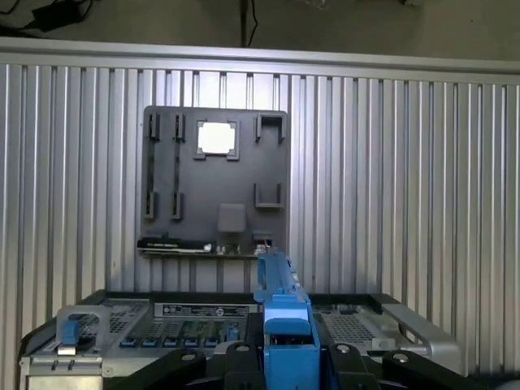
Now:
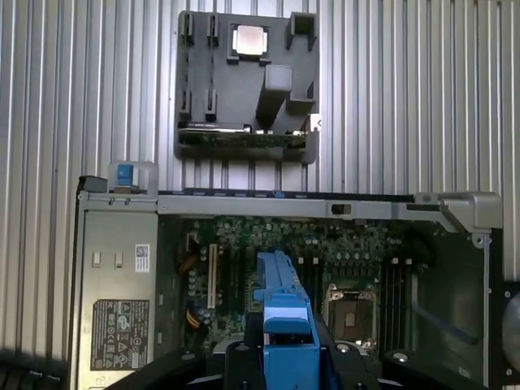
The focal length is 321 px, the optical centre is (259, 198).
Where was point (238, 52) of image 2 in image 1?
[204, 151]
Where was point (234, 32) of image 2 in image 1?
[200, 129]
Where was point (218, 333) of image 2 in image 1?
out of view
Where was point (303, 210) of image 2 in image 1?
hidden
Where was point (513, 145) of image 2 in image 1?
[493, 236]
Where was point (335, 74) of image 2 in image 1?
[307, 167]
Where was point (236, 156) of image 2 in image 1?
[203, 256]
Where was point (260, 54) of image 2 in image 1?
[227, 152]
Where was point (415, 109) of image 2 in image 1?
[391, 201]
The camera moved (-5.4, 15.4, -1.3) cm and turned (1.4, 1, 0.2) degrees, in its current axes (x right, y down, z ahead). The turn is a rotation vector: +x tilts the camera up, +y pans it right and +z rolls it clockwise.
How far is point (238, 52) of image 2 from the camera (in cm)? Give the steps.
Match in image 1: (204, 151)
Lens distortion: small
Corrected for the turn = (204, 151) rotated by (-1.4, -1, -0.2) degrees = (198, 159)
Disparity in y = 159 − 52 = 107 px
Pixels from centre = 159 − 198 = -39 px
Depth = (focal length × move down − pixels from centre × move ahead) / disparity = (321 × 15.4 − (-39) × (-1.3)) / 107 = (4943.4 − 50.7) / 107 = 4892.7 / 107 = 45.7 cm
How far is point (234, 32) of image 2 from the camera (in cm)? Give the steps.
Match in image 1: (200, 129)
Lens distortion: small
Corrected for the turn = (200, 129) rotated by (-1.4, -1, -0.2) degrees = (194, 137)
Disparity in y = 137 − 32 = 105 px
Pixels from centre = 137 − 198 = -61 px
Depth = (focal length × move down − pixels from centre × move ahead) / disparity = (321 × 15.4 − (-61) × (-1.3)) / 105 = (4943.4 − 79.3) / 105 = 4864.1 / 105 = 46.3 cm
